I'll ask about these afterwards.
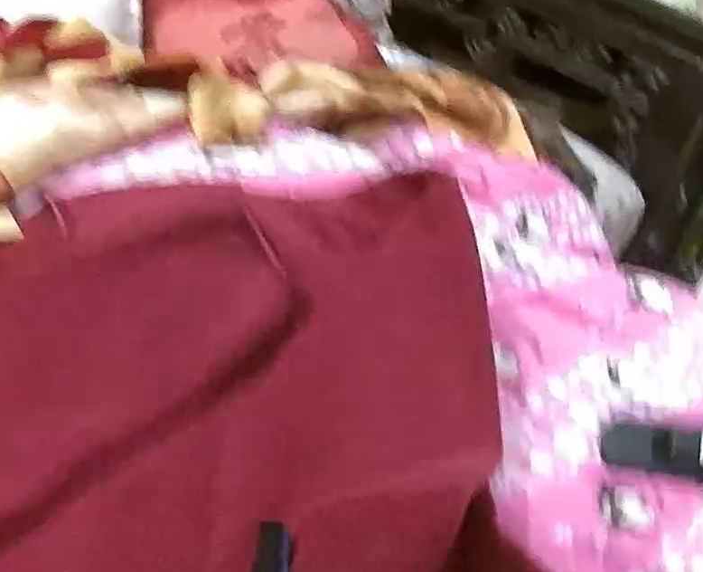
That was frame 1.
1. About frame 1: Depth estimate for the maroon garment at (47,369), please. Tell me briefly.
Maybe 23.5 cm.
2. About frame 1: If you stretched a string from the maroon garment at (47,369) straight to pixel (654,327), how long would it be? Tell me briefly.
Roughly 43.2 cm in a straight line.
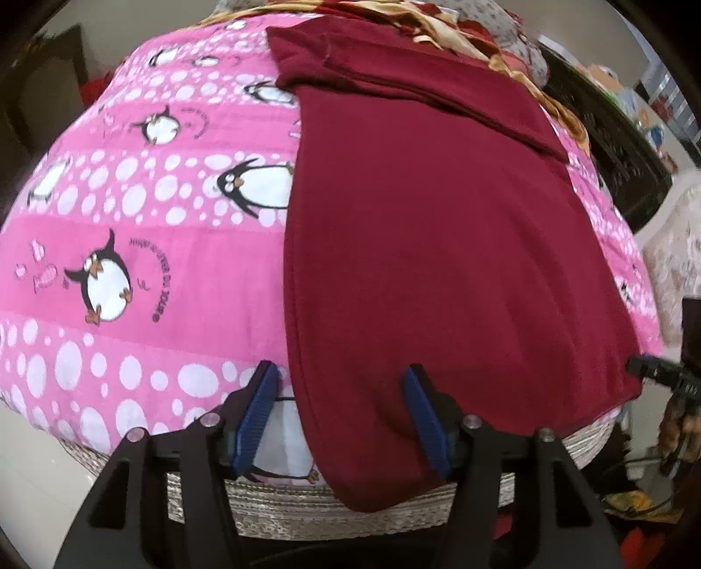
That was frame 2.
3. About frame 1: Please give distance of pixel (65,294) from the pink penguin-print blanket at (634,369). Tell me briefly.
roughly 37.9 cm
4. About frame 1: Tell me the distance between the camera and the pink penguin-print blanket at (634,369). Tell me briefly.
Close to 37.2 cm.
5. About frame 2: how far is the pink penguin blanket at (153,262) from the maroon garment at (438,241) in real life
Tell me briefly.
I'd say 16.6 cm.
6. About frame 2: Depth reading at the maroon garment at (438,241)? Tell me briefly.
Looks like 15.5 cm.
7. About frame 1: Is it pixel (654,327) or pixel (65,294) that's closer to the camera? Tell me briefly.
Pixel (65,294) is the nearer one.
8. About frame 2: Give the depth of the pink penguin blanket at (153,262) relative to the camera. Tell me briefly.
Its depth is about 12.0 cm.
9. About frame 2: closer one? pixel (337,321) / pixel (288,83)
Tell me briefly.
Should be pixel (337,321).
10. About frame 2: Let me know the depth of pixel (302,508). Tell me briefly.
Somewhere near 10.5 cm.
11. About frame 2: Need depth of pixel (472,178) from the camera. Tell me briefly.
Estimated at 18.7 cm.
